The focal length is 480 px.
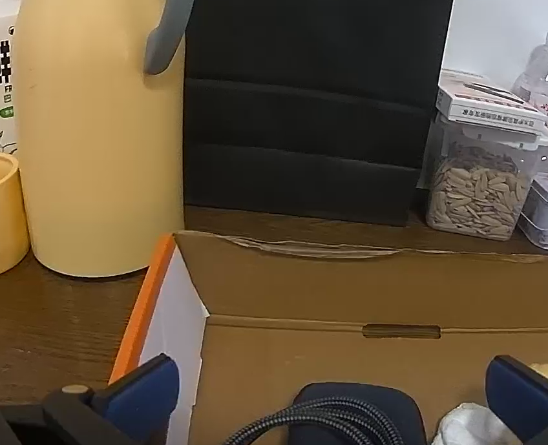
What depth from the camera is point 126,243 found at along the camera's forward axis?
14.27 inches

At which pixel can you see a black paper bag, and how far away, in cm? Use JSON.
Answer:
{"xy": [317, 55], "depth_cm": 42.6}

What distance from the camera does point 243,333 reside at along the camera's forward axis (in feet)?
1.058

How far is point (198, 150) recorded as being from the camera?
47.2cm

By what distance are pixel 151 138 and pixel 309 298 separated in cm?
16.1

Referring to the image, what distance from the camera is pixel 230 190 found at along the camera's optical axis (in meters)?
0.487

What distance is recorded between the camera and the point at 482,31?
0.498 metres

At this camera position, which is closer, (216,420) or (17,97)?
(216,420)

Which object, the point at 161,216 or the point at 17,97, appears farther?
the point at 161,216

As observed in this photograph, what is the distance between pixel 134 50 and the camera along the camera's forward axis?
301 millimetres

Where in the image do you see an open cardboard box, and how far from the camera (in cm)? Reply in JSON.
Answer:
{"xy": [401, 288], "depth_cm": 31.9}

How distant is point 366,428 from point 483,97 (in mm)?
323

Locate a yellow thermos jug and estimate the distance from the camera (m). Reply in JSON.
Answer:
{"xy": [104, 101], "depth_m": 0.308}

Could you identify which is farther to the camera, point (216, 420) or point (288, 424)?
point (216, 420)

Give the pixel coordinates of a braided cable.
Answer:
[310, 414]

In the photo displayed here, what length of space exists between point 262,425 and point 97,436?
0.156 meters

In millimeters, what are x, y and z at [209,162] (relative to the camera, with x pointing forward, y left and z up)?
(476, 64, 59)

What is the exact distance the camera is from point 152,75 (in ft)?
1.037

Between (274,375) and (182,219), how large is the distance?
176 mm

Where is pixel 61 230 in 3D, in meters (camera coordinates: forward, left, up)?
(0.348, 0.164, -0.005)

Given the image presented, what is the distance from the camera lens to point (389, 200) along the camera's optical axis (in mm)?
475

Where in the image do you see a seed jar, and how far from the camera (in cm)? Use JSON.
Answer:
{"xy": [479, 191], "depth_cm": 45.2}
